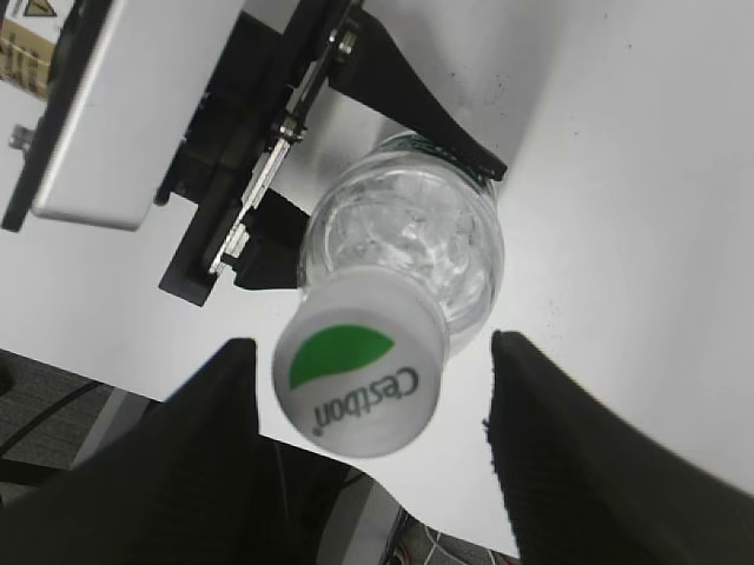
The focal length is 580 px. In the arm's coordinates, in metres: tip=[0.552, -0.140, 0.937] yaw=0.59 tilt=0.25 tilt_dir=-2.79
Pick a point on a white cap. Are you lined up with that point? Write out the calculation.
White cap: pixel (359, 359)
Spot straight below the gripper: (374, 381)
Gap right in the picture ≈ 0.002 m
Gap up in the picture ≈ 0.018 m
Picture right, in the arm's axes = (cos(yaw), sin(yaw)) = (cos(0.59), sin(0.59)) = (0.831, 0.556)
Picture up, in the arm's axes = (-sin(yaw), cos(yaw)) = (-0.556, 0.831)
Move = gap right * picture right + gap up * picture up = 0.002 * (0.831, 0.556) + 0.018 * (-0.556, 0.831) = (-0.008, 0.016) m
Target = tip + move = (0.552, -0.140) + (-0.008, 0.016) = (0.544, -0.124) m
Length of the move = sqrt((-0.008)^2 + 0.016^2) = 0.018 m
Lined up (within 0.02 m)? 0.018 < 0.02, so yes
